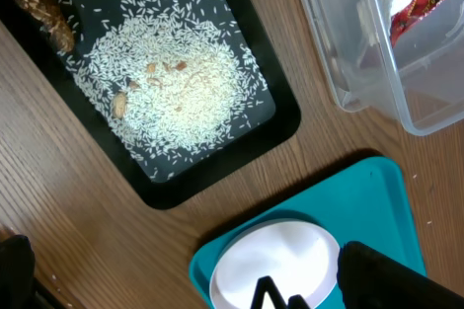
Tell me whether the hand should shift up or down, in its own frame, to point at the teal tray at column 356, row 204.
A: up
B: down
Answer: B
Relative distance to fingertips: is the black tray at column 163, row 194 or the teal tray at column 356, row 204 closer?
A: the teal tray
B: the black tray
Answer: B
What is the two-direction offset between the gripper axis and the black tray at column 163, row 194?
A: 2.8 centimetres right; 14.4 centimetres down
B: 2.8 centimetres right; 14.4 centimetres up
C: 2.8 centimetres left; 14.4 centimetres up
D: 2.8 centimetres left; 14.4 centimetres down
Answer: D
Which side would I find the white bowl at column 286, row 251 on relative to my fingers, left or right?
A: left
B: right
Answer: B
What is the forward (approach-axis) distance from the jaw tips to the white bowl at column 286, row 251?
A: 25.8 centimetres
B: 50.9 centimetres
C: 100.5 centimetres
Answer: A
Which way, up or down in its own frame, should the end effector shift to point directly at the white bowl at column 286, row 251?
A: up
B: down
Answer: B
